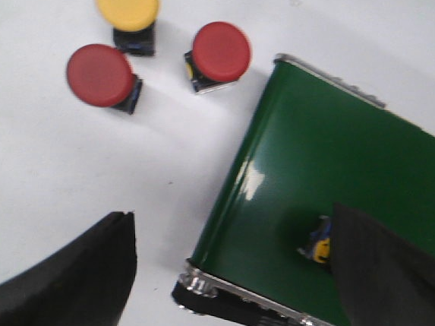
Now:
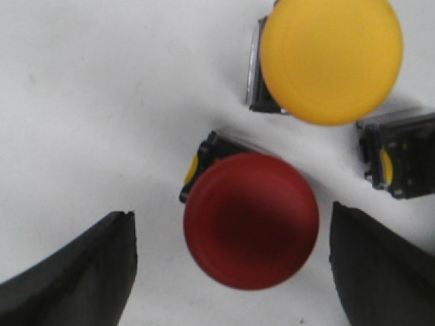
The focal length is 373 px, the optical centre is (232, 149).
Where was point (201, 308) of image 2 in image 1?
[102, 181]
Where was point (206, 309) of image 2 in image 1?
[105, 181]
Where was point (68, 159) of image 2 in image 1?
[9, 90]
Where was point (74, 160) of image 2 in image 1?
[13, 90]
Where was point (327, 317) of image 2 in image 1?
[184, 181]
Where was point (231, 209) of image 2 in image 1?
[86, 67]
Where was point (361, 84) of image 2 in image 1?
[141, 9]
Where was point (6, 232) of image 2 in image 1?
out of view
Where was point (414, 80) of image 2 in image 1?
hidden
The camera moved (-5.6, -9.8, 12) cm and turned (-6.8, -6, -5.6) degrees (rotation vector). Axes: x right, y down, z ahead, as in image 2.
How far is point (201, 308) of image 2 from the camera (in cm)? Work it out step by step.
In image 1: (102, 181)
Lens distortion: small
With the camera's turn undone = (102, 181) rotated by (6.8, 6, 5.6) degrees = (144, 126)
Disparity in y = 126 - 308 = -182 px
Pixels from centre = 126 - 149 = -23 px
Depth = (focal length * move down - pixels from centre * move ahead) / disparity = (373 * (-9.8) - (-23) * 12) / (-182) = (-3655.4 - (-276)) / (-182) = -3379.4 / (-182) = 18.6 cm
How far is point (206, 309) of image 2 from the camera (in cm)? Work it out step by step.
In image 1: (105, 181)
Lens distortion: small
With the camera's turn undone = (105, 181) rotated by (6.8, 6, 5.6) degrees = (147, 126)
Disparity in y = 126 - 309 = -183 px
Pixels from centre = 126 - 149 = -23 px
Depth = (focal length * move down - pixels from centre * move ahead) / disparity = (373 * (-9.8) - (-23) * 12) / (-183) = (-3655.4 - (-276)) / (-183) = -3379.4 / (-183) = 18.5 cm
